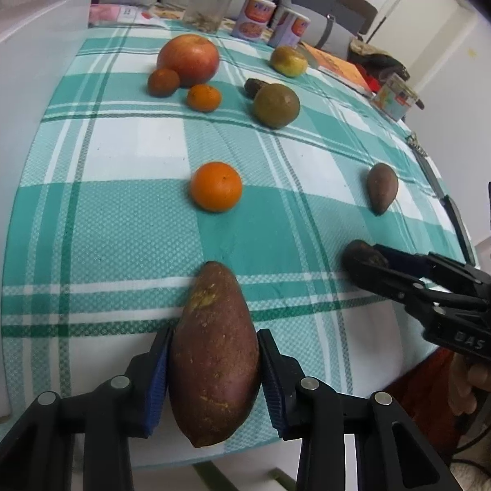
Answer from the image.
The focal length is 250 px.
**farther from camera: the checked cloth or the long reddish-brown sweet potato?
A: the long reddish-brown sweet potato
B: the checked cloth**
B

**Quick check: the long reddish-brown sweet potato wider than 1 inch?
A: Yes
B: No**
A

